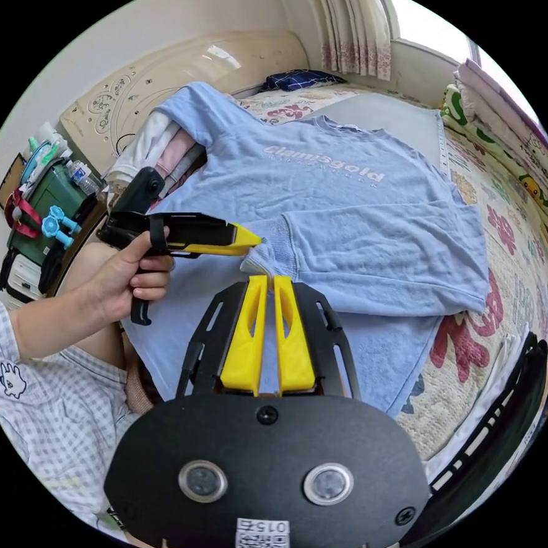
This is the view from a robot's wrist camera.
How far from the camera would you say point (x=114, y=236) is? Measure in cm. Around 14.5 cm
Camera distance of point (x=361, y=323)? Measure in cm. Around 19.8 cm
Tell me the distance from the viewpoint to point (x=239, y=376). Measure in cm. Around 5.9 cm
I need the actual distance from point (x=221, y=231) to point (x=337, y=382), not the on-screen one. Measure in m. Around 0.156 m
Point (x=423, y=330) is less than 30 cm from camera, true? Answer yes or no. Yes
